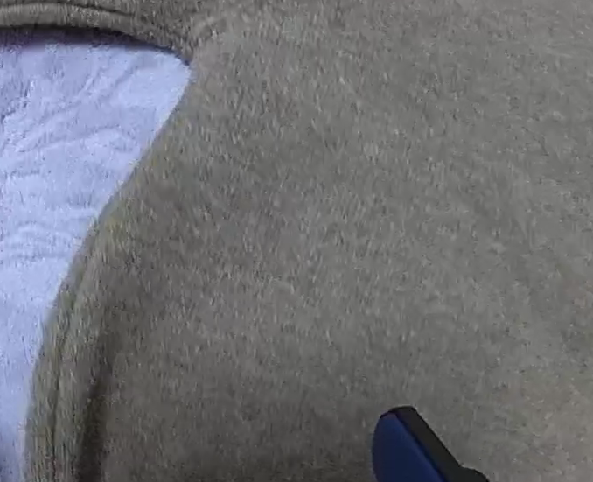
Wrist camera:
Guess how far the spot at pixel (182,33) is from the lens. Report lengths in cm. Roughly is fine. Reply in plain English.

The estimated depth of the spot at pixel (182,33) from the camera is 16 cm.

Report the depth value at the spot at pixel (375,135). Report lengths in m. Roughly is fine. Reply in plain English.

The depth of the spot at pixel (375,135) is 0.15 m.

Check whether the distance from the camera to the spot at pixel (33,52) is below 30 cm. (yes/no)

Yes.

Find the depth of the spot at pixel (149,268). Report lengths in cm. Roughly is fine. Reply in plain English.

The spot at pixel (149,268) has a depth from the camera of 13 cm.

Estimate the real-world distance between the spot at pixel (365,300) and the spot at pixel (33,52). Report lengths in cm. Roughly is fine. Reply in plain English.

The straight-line distance between the spot at pixel (365,300) and the spot at pixel (33,52) is 13 cm.

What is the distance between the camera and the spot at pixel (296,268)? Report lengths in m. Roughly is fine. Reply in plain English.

The spot at pixel (296,268) appears at a camera distance of 0.14 m.

